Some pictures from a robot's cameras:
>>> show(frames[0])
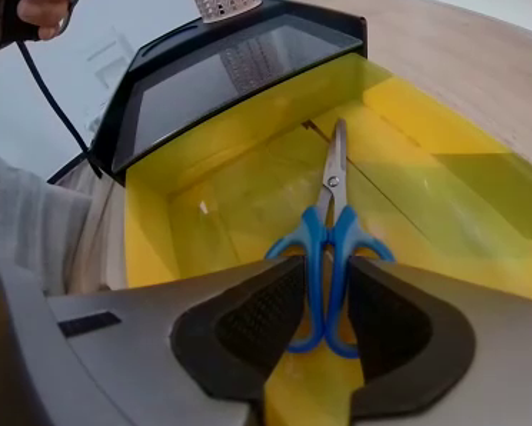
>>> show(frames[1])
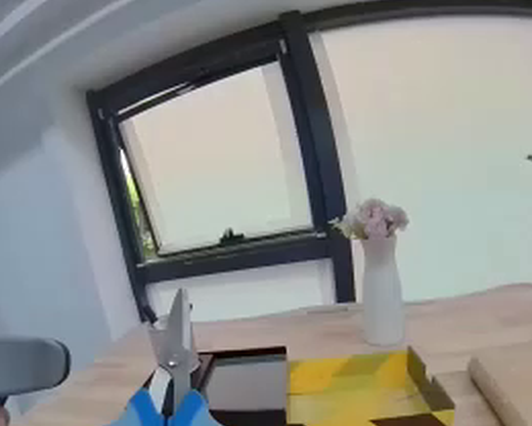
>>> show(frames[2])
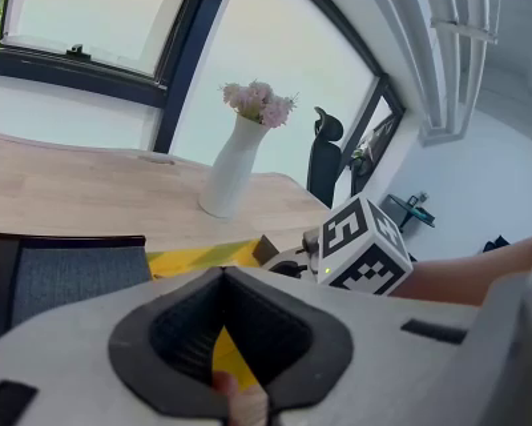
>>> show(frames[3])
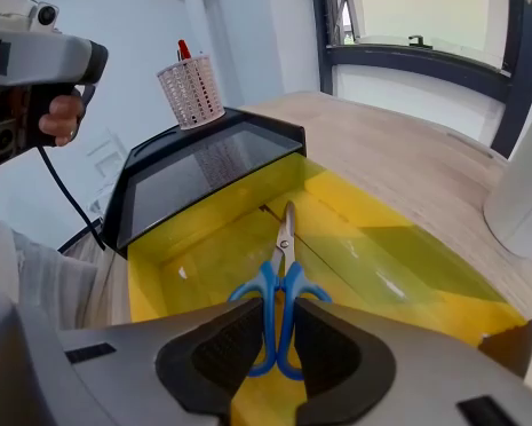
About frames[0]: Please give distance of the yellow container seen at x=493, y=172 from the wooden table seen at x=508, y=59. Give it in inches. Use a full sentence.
As the crow flies, the yellow container seen at x=493, y=172 to the wooden table seen at x=508, y=59 is 9.7 inches.
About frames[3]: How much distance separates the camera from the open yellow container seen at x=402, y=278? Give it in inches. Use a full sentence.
The picture puts the open yellow container seen at x=402, y=278 at a depth of 4.5 inches.
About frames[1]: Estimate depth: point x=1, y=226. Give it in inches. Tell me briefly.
Along the camera's viewing axis, point x=1, y=226 is 44.6 inches out.
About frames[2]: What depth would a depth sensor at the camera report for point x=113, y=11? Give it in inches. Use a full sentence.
Seen from the camera, point x=113, y=11 lies at a depth of 16.7 inches.
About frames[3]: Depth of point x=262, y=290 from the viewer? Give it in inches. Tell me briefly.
The range from the camera to point x=262, y=290 is 4.6 inches.
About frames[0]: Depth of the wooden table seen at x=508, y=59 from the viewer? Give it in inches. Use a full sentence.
Looking through the camera, the wooden table seen at x=508, y=59 is about 4.5 inches away.
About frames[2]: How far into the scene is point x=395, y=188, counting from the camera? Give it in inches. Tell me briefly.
Measured from the camera, point x=395, y=188 is 107.7 inches away.
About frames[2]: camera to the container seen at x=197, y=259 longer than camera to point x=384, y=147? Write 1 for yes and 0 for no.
0
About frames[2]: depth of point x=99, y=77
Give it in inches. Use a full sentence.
Seen from the camera, point x=99, y=77 lies at a depth of 18.9 inches.
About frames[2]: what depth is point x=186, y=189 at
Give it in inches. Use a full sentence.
Relative to the camera, point x=186, y=189 sits at a depth of 19.7 inches.
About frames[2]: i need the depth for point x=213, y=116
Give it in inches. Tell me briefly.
Point x=213, y=116 lies at roughly 37.4 inches from the camera.
